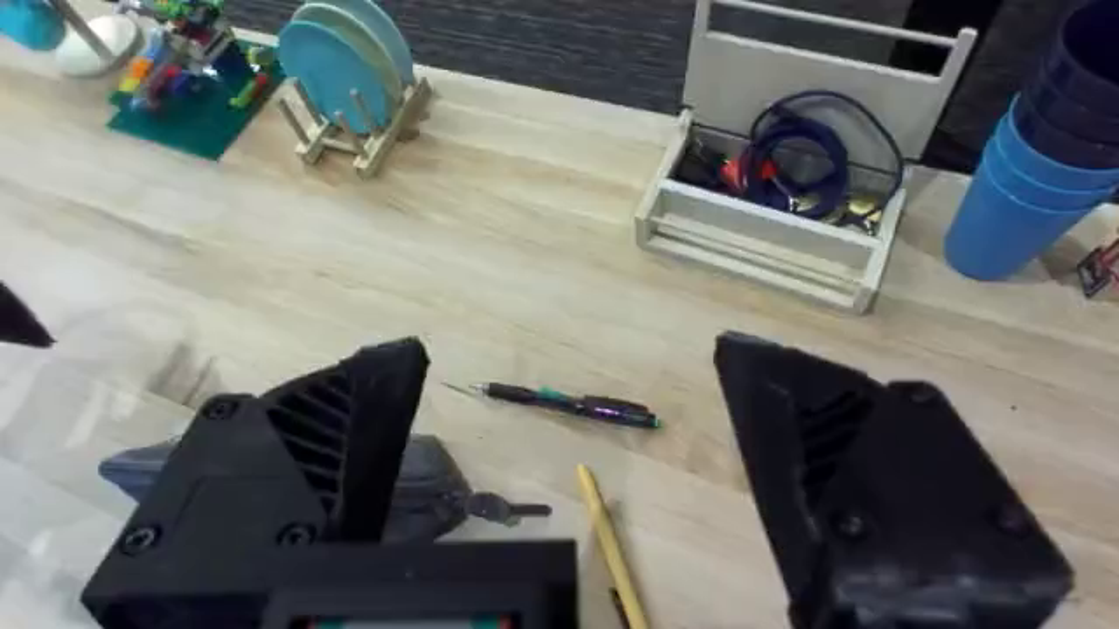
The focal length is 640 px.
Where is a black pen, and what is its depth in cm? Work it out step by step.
Position in the image: (616, 411)
Edge pixels: (472, 385), (658, 419)
Size in the image = √((658 − 472)² + (419 − 385)²) = 189 px
Actual size ≈ 14.5 cm
Distance from the camera = focal length × actual size / size in the image = 640 × 14.5 / 189 = 49.1 cm
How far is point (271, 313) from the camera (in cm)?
55.5
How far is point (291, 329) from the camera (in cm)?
54.5
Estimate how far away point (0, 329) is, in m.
0.356
